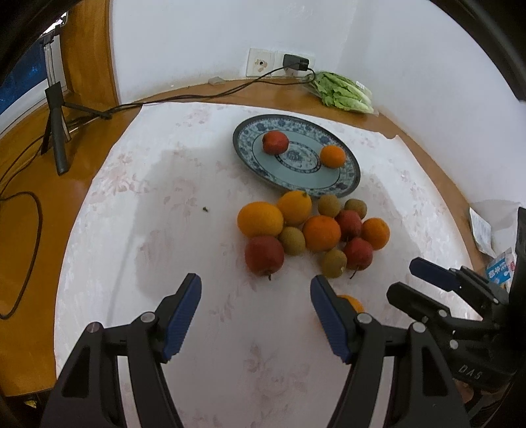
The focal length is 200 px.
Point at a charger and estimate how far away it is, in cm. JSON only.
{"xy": [291, 61], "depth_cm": 41.7}
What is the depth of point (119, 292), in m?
0.13
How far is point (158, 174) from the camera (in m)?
0.20
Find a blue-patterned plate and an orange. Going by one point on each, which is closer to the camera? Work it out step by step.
Blue-patterned plate: pixel (295, 170), depth ≈ 23.6 cm
Orange: pixel (322, 232), depth ≈ 16.5 cm
Depths: 16.5 < 23.6
Answer: orange
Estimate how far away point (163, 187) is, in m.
0.20
